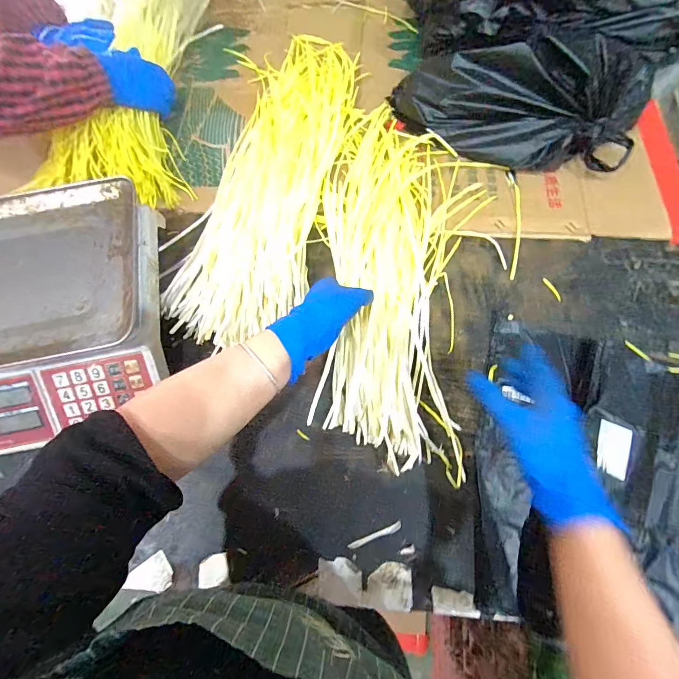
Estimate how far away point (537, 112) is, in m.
0.510
